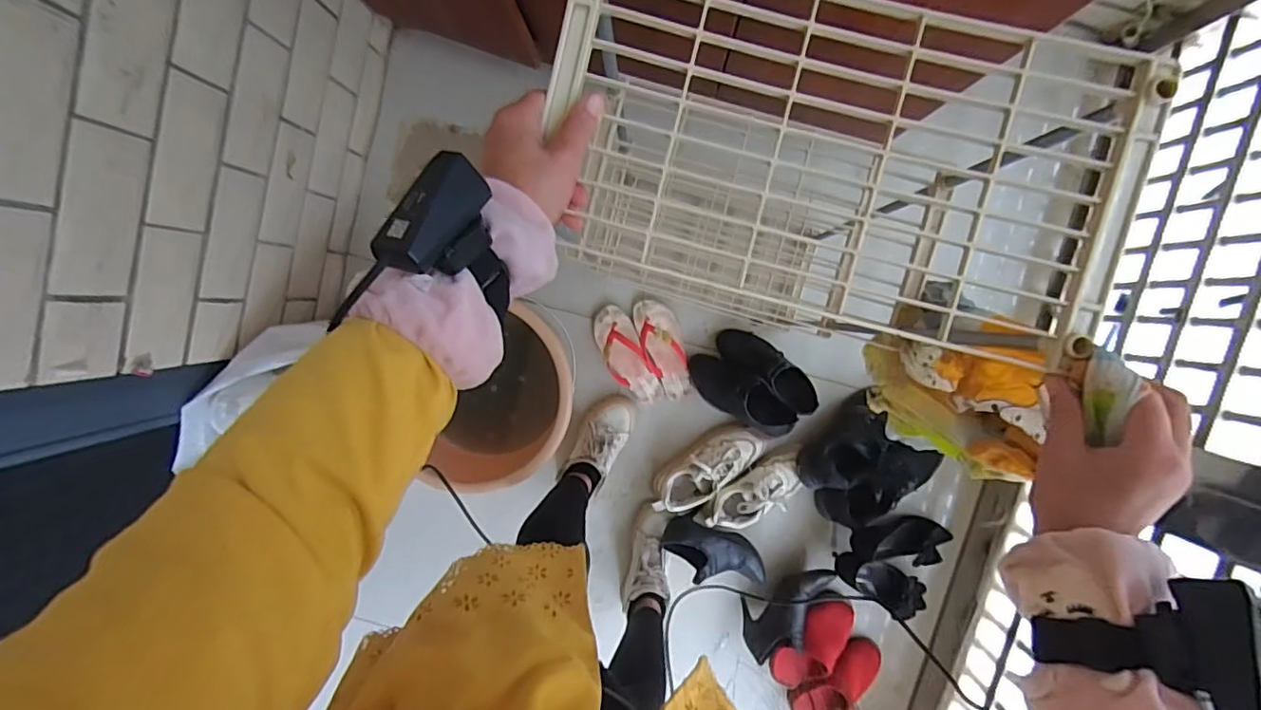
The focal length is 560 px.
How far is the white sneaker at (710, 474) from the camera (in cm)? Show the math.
Edge pixels: (655, 508), (751, 429)
Physical size across the view ~ 27.0 cm
Size in the image = sqrt((751 - 655)**2 + (508 - 429)**2) = 124 px
Distance from the camera = focal length * physical size / size in the image = 560 * 27.0 / 124 = 121.9 cm
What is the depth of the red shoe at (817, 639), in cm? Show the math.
Edge pixels: (849, 601), (784, 687)
Physical size across the view ~ 23.7 cm
Size in the image = sqrt((849 - 784)**2 + (687 - 601)**2) = 108 px
Distance from the camera = focal length * physical size / size in the image = 560 * 23.7 / 108 = 122.9 cm
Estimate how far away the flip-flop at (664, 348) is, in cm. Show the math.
Edge pixels: (648, 298), (676, 398)
Physical size across the view ~ 22.3 cm
Size in the image = sqrt((676 - 648)**2 + (398 - 298)**2) = 104 px
Distance from the camera = focal length * physical size / size in the image = 560 * 22.3 / 104 = 120.1 cm
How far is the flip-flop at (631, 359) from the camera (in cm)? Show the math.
Edge pixels: (600, 308), (653, 401)
Physical size across the view ~ 23.2 cm
Size in the image = sqrt((653 - 600)**2 + (401 - 308)**2) = 107 px
Distance from the camera = focal length * physical size / size in the image = 560 * 23.2 / 107 = 121.4 cm
